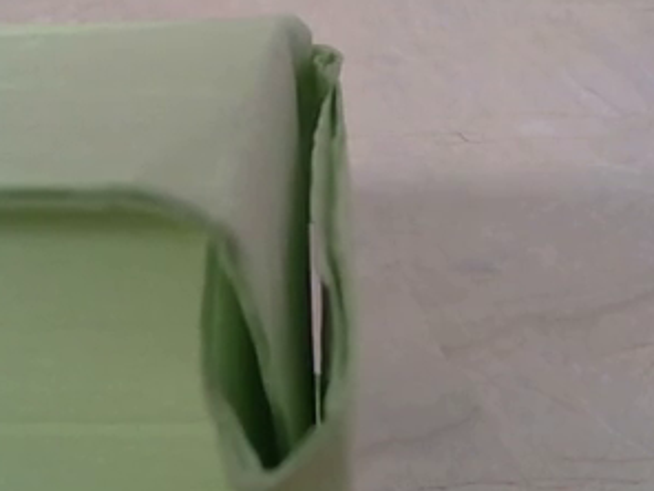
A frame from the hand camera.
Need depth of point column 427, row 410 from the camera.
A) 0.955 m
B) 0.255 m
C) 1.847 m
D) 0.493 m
B)
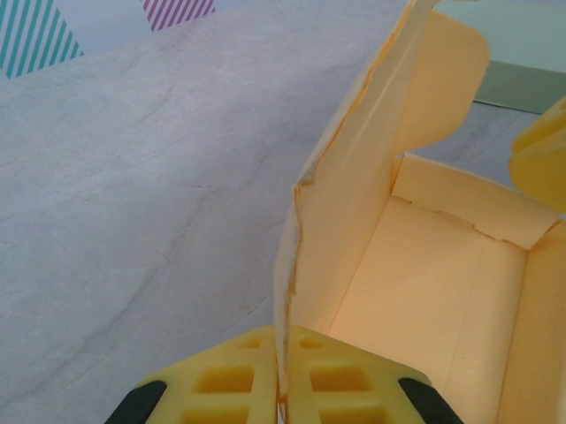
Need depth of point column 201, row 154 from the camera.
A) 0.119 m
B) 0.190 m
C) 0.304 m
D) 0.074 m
C)
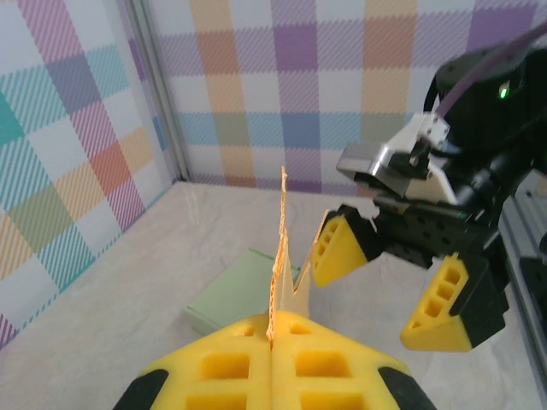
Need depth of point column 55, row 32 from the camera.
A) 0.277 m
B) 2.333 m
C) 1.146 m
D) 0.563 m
D)
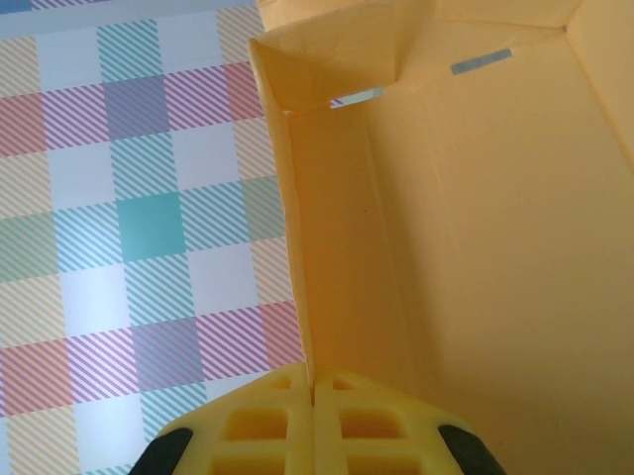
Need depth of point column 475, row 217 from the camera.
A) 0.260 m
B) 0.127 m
B)
